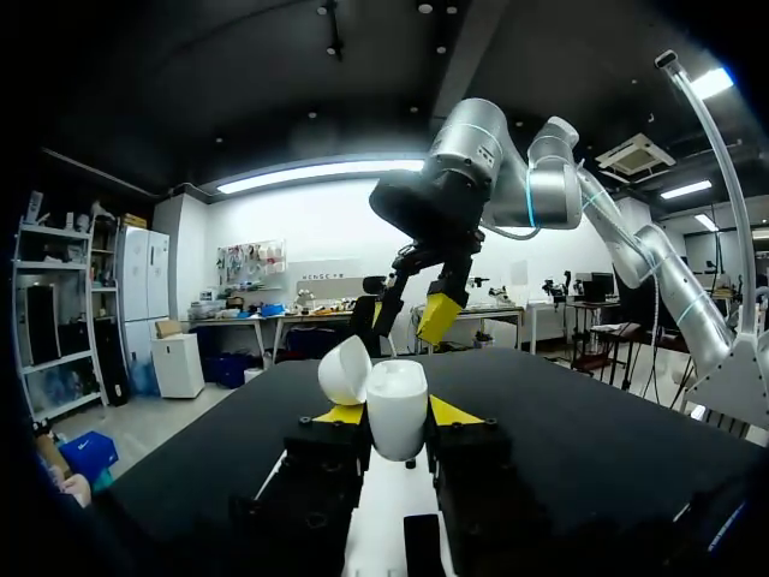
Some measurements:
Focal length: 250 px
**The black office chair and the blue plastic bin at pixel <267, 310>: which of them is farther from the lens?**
The blue plastic bin

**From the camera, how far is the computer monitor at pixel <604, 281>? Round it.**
~299 cm

